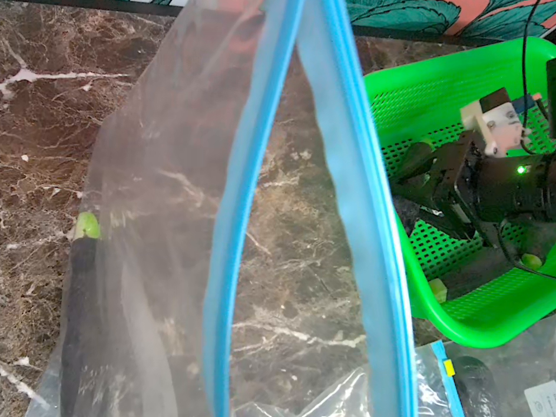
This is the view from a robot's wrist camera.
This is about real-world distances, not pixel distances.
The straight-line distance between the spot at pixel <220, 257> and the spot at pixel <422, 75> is 41 cm.
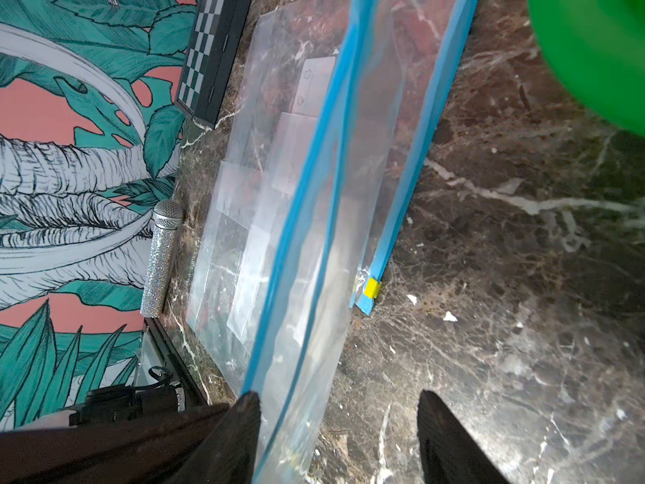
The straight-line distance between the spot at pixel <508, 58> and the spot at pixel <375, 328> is 19 cm.
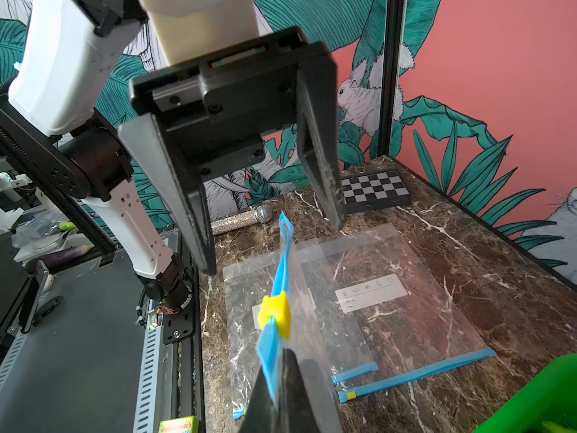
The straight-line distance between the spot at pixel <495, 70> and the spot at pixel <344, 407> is 66 cm.
